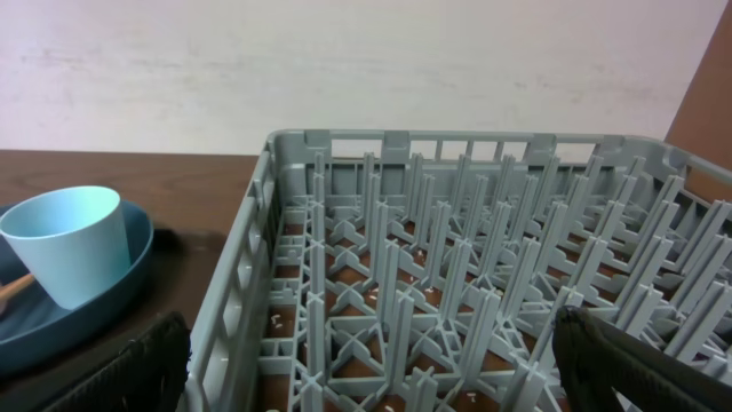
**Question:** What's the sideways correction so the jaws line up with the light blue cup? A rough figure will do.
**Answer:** 21 cm to the left

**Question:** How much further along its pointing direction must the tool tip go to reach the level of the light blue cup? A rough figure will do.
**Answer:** Around 16 cm

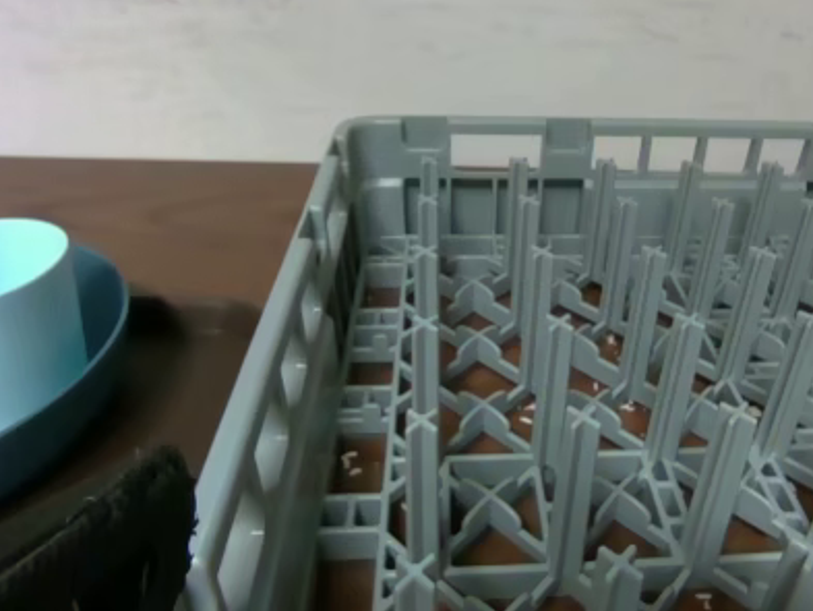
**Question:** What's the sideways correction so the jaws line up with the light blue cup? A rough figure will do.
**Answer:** 21 cm to the left

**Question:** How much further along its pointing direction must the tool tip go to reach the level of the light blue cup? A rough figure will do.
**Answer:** Around 16 cm

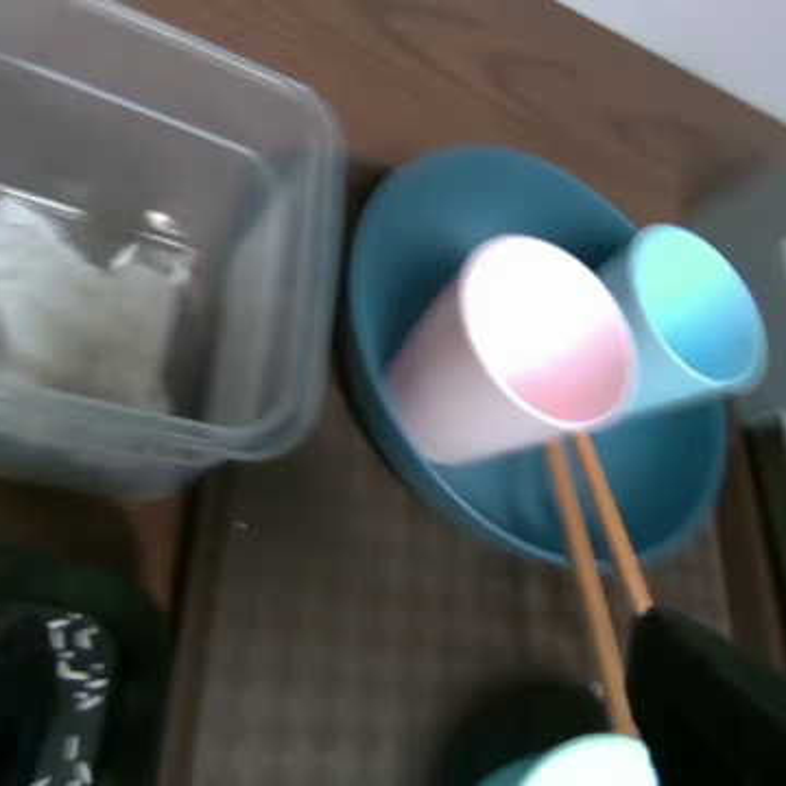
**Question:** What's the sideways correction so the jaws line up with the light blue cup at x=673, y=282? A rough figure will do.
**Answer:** 16 cm to the right

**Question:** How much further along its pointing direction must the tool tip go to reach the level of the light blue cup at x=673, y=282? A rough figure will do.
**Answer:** Around 25 cm

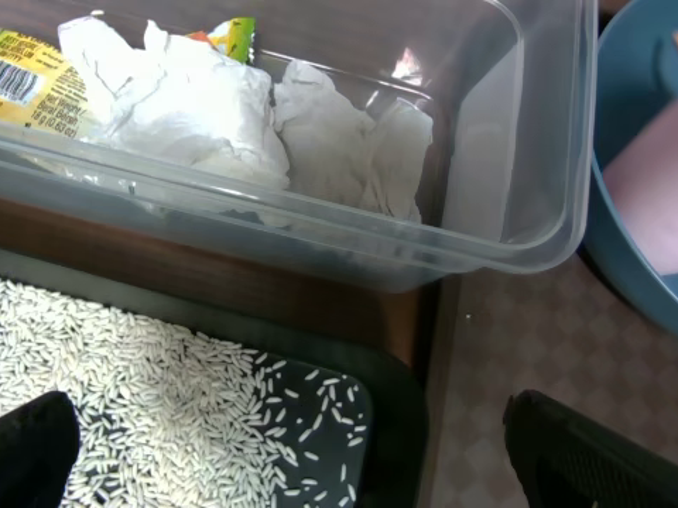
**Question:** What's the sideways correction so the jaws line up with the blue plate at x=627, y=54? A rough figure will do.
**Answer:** 18 cm to the right

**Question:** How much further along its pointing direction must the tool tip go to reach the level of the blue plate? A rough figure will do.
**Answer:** Around 19 cm

